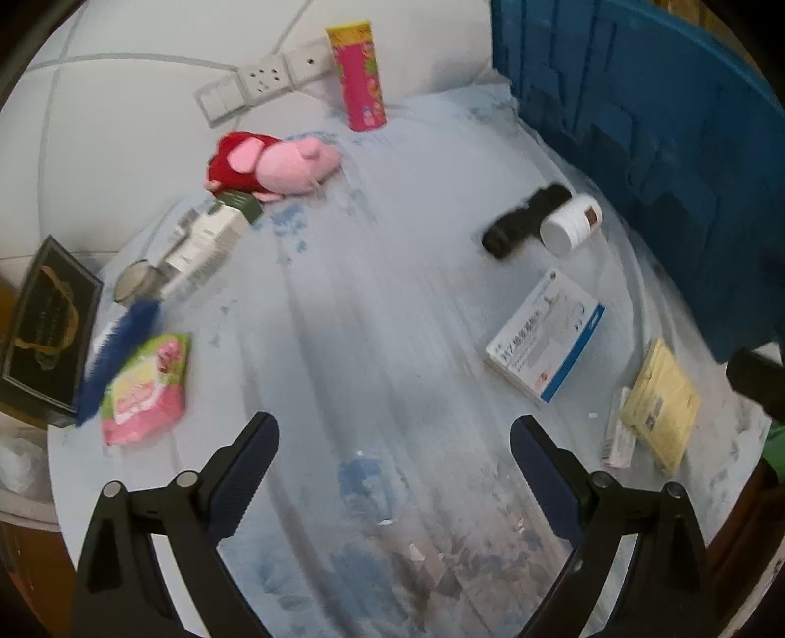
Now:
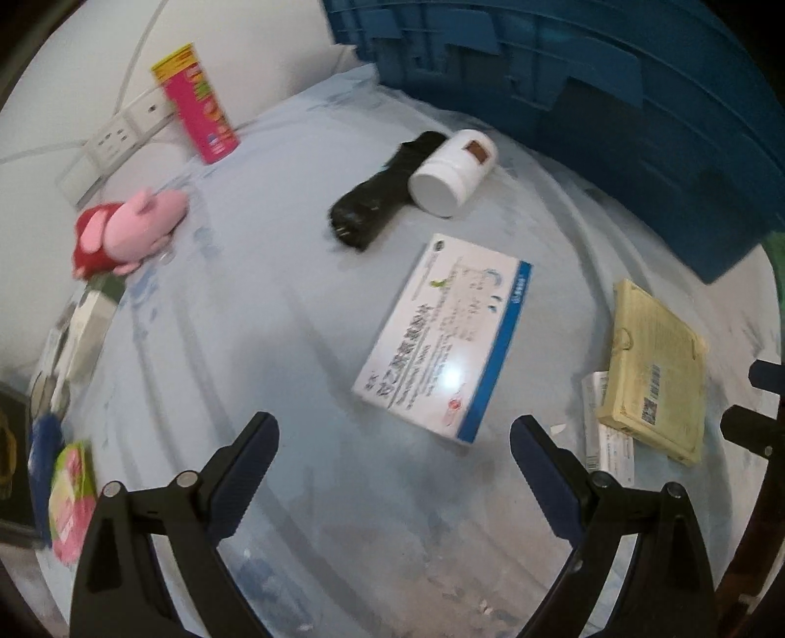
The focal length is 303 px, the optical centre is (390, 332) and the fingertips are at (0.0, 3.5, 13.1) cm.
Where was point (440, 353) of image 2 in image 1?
[542, 344]
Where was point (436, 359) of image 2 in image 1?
[539, 347]
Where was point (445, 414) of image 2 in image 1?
[537, 381]
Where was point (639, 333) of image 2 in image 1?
[656, 373]
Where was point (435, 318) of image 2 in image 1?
[543, 322]
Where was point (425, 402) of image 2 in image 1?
[528, 370]
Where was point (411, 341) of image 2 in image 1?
[527, 331]
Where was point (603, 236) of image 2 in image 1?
[653, 303]
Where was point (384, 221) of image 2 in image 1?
[516, 243]
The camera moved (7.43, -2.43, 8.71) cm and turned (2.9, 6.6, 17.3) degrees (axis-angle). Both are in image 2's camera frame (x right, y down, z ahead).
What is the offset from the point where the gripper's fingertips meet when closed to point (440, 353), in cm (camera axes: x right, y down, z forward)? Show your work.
Same point in image 1: (542, 344)
Lens distortion: too large to triangulate
Depth ≈ 16.5 cm
Right of the camera = (x - centre x) * depth / focal length = (440 - 390) * 16.5 / 303 = 2.7 cm
Down from the camera = (y - centre y) * depth / focal length = (353 - 332) * 16.5 / 303 = 1.1 cm
From the fingertips = (right, down, depth) - fingertips = (2.7, 1.1, 16.5) - (0.0, 3.5, 13.1) = (2.7, -2.4, 3.4) cm
Between the fingers? no
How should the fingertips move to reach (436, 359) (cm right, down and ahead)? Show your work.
Same point in image 1: (539, 347)
Lens distortion: too large to triangulate
Depth ≈ 16.3 cm
Right of the camera = (x - centre x) * depth / focal length = (436 - 390) * 16.3 / 303 = 2.5 cm
Down from the camera = (y - centre y) * depth / focal length = (359 - 332) * 16.3 / 303 = 1.5 cm
From the fingertips = (right, down, depth) - fingertips = (2.5, 1.5, 16.3) - (0.0, 3.5, 13.1) = (2.5, -2.0, 3.2) cm
Between the fingers? no
